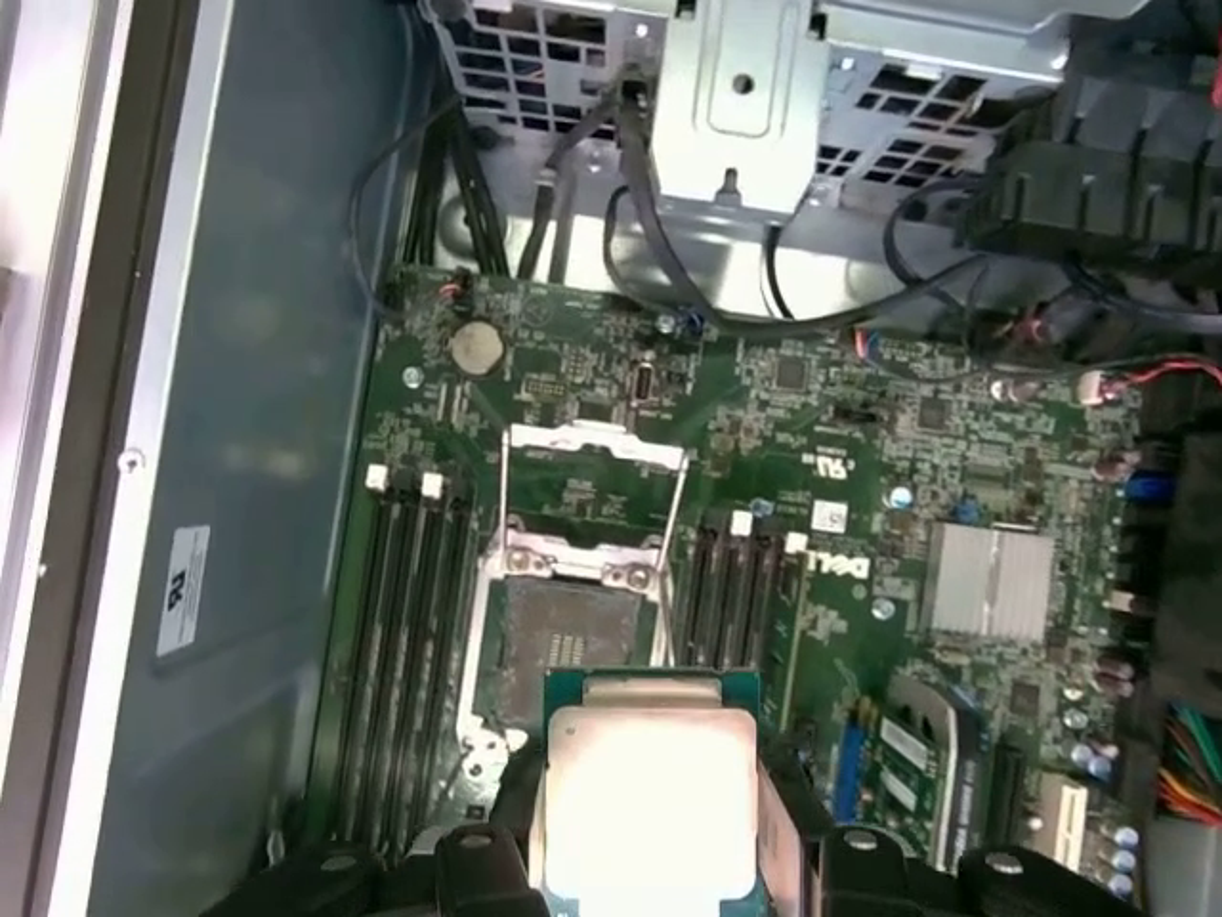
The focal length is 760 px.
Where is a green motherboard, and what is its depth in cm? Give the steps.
Location: (860, 526)
Endpoints: (343, 553), (1096, 655)
Apparent size = sqrt((1096 - 343)**2 + (655 - 553)**2) = 760 px
Actual size ~ 30.3 cm
Distance from the camera = focal length * actual size / apparent size = 760 * 30.3 / 760 = 30.3 cm
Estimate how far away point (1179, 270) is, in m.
0.249
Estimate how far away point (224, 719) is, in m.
0.219
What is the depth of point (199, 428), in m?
0.180
